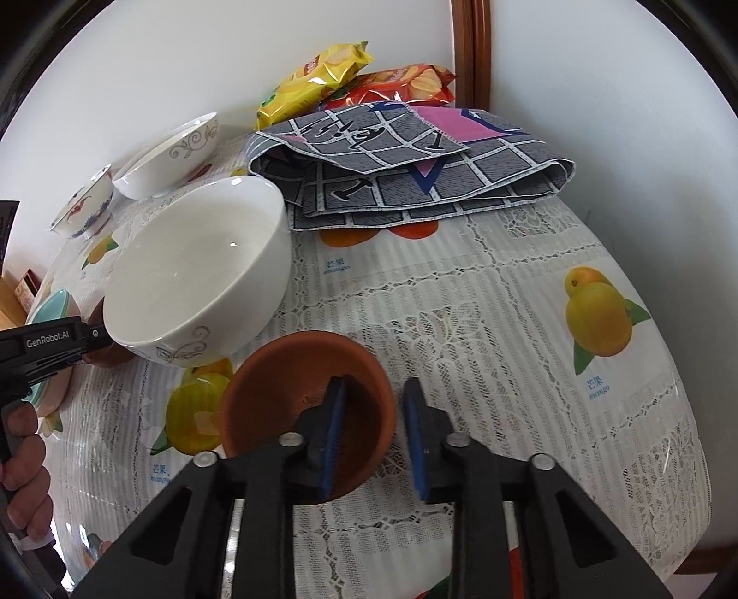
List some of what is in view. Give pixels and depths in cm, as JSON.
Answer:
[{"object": "folded grey checked cloth", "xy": [415, 171], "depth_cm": 19.8}, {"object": "terracotta bowl", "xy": [295, 396], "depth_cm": 12.0}]

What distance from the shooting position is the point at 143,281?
138 mm

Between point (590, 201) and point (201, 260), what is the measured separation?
0.438 m

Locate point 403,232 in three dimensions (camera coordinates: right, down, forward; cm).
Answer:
(2.0, -5.6, 18.9)

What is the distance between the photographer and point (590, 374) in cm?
12.0

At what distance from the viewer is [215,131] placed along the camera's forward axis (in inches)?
11.76

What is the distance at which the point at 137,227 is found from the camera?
0.861 ft

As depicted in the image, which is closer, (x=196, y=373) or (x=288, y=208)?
(x=196, y=373)

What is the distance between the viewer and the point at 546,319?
0.466ft

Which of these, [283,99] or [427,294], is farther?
[283,99]

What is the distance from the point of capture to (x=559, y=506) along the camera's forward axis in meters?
0.049

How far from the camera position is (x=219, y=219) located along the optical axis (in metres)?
0.160

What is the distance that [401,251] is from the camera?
179mm

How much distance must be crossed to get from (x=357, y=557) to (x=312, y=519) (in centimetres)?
2.7

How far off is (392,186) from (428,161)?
0.043 meters

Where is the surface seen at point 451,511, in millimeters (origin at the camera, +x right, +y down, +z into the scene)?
(33, 84, 97)

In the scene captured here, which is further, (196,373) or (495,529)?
(196,373)

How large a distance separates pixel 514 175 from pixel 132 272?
10.46 inches
